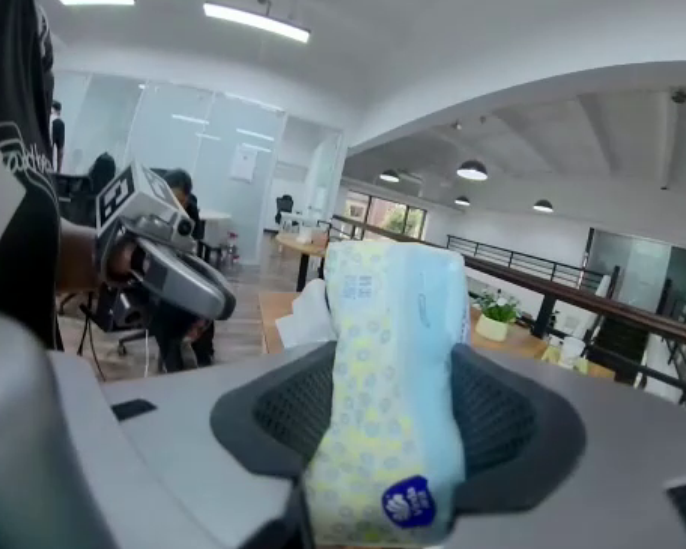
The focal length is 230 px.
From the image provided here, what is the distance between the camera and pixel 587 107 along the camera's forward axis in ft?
5.554

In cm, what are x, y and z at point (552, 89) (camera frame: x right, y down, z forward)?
(131.0, -115.7, 75.4)

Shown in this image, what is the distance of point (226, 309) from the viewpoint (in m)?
0.184

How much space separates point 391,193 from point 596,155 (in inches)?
222.88

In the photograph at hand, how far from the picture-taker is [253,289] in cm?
291.7

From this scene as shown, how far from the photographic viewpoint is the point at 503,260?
6.561 m

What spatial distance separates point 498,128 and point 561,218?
391.8 centimetres

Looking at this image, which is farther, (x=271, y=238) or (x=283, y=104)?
(x=271, y=238)

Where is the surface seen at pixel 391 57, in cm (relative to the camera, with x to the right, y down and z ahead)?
(61.4, -337.2, 252.8)

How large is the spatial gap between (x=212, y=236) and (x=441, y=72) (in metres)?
3.584

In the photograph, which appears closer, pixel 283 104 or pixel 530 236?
pixel 283 104

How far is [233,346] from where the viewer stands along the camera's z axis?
1839mm

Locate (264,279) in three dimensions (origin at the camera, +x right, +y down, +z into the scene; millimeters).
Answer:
(-1135, 81, 3314)

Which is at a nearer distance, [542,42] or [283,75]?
[542,42]

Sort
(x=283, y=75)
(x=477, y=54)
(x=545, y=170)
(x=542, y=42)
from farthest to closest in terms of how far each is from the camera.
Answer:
(x=545, y=170), (x=283, y=75), (x=477, y=54), (x=542, y=42)

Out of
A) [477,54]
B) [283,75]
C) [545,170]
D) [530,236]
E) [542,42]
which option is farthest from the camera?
[530,236]

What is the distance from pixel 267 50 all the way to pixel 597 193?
8277mm

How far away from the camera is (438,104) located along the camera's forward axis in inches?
64.99

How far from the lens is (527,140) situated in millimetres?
3416

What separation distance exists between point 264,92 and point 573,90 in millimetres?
4012

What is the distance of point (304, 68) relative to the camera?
2.927 m

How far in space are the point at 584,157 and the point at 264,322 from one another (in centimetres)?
657.1

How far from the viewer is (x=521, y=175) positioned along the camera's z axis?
5.085 metres
